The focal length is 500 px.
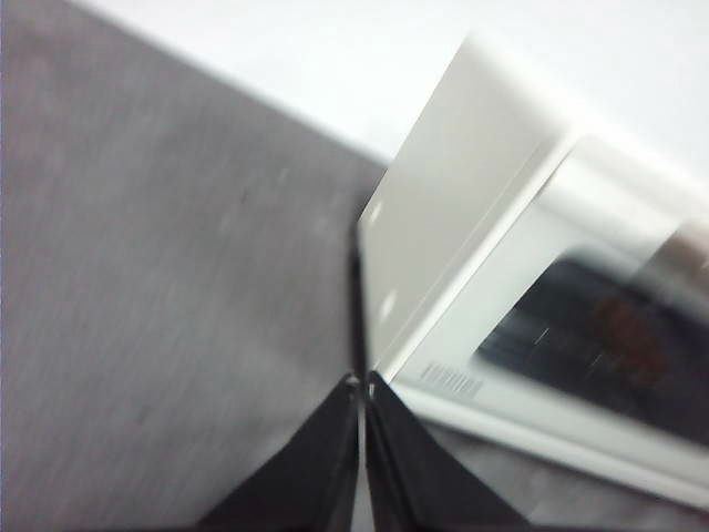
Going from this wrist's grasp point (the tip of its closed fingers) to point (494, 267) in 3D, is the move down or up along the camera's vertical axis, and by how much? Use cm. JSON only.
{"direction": "up", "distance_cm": 2.6}

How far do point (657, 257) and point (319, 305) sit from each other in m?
0.23

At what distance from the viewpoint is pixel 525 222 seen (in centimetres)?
24.2

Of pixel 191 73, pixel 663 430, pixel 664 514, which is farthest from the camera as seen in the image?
pixel 191 73

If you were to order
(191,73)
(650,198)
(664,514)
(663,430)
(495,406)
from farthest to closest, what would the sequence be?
(191,73)
(664,514)
(663,430)
(495,406)
(650,198)

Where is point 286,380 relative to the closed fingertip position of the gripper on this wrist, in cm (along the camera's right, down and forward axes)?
(-4.7, 4.4, 17.9)

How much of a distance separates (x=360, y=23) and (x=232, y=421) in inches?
20.88

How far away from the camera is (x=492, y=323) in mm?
281

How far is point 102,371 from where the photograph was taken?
255mm

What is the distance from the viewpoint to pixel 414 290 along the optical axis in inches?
11.75

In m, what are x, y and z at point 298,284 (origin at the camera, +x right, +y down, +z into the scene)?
(-0.051, 0.014, 0.397)

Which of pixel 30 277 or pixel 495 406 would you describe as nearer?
pixel 30 277

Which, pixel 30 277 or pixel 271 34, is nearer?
pixel 30 277

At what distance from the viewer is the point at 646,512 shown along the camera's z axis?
1.278 feet

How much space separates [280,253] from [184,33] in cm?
38.9

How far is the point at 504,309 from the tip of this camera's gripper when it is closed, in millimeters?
163

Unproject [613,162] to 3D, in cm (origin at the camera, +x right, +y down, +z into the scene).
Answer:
(11.2, -4.7, 22.6)

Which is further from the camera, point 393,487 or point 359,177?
point 359,177

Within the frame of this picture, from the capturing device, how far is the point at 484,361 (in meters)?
0.30

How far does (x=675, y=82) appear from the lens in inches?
25.90

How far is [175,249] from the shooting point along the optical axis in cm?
35.6

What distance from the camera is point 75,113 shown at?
43.2 cm

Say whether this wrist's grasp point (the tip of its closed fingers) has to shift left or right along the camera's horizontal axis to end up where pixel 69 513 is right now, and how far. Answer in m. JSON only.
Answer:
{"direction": "left", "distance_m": 0.117}

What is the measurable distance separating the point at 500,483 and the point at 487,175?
20.5 cm

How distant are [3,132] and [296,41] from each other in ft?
1.24

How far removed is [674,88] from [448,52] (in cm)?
30.2

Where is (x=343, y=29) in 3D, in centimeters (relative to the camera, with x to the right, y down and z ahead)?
(-2.4, -29.7, 63.2)
